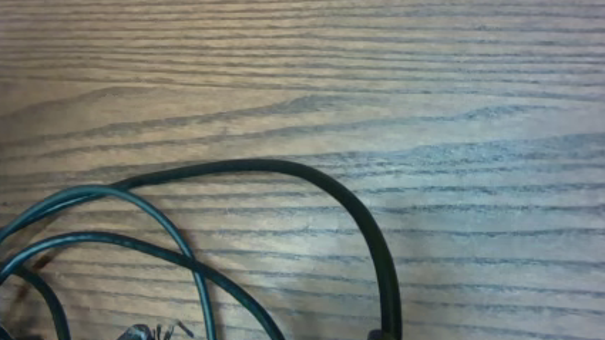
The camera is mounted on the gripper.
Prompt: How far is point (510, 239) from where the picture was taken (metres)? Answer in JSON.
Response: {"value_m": 0.170}

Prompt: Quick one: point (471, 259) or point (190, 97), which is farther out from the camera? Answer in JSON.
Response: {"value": "point (190, 97)"}

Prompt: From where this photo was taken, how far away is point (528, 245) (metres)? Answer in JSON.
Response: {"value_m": 0.169}

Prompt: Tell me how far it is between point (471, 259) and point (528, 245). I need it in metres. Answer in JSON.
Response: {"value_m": 0.020}

